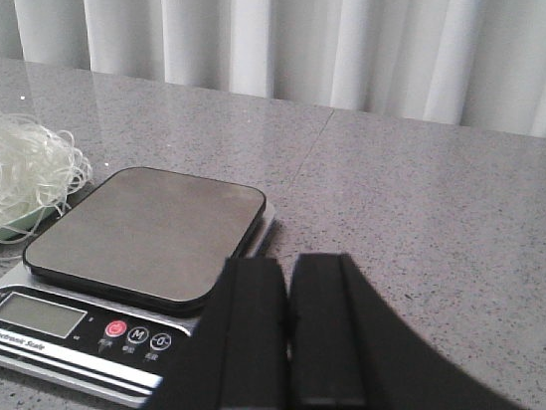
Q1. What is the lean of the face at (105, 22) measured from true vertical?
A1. 1 degree.

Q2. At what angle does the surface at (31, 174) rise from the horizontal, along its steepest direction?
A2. 48 degrees.

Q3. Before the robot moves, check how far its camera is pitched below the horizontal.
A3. 32 degrees.

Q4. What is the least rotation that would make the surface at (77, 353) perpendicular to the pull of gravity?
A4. 6 degrees.

